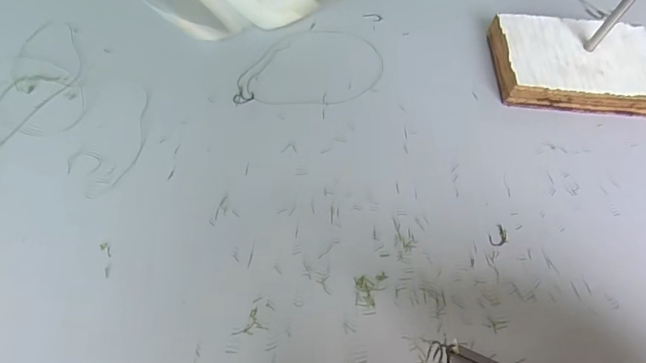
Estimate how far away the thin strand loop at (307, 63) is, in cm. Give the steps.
Edges: (240, 75), (381, 76)
Real size: about 9.4 cm
Size in the image = sqrt((381 - 240)^2 + (76 - 75)^2) = 141 px
Focal length: about 420 px
Depth = focal length * real size / size in the image = 420 * 9.4 / 141 = 28.0 cm
